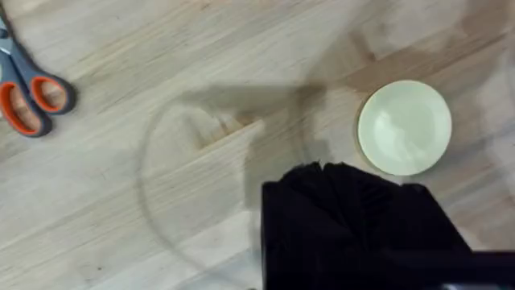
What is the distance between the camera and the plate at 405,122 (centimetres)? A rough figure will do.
The range from the camera to the plate at 405,122 is 36 cm.
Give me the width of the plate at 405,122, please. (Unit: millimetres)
The estimated width of the plate at 405,122 is 114 mm.
